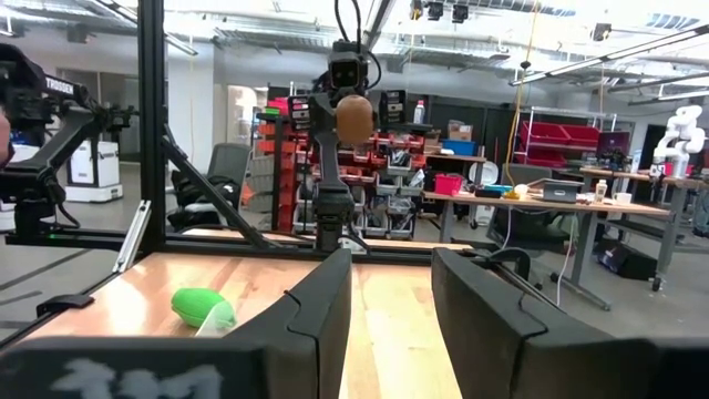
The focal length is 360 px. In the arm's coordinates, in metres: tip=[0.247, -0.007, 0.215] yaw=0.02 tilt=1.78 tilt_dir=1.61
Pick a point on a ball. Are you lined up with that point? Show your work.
Ball: at (195, 300)
Going straight down, the gripper lands: below the image
Error right in the image ≈ -0.206 m
Error up in the image ≈ 0.331 m
Image right, in the arm's axes = (cos(yaw), sin(yaw)) = (cos(0.02), sin(0.02)) = (1.000, 0.020)
Image up, in the arm's axes = (-sin(yaw), cos(yaw)) = (-0.020, 1.000)
Move = error right * image right + error up * image up = -0.206 * (1.000, 0.020) + 0.331 * (-0.020, 1.000) = (-0.213, 0.327) m
Target = tip + move = (0.247, -0.007) + (-0.213, 0.327) = (0.034, 0.320) m
Length of the move = sqrt((-0.213)^2 + 0.327^2) = 0.390 m
Lined up (within 0.02 m)? 0.390 >= 0.02, so no
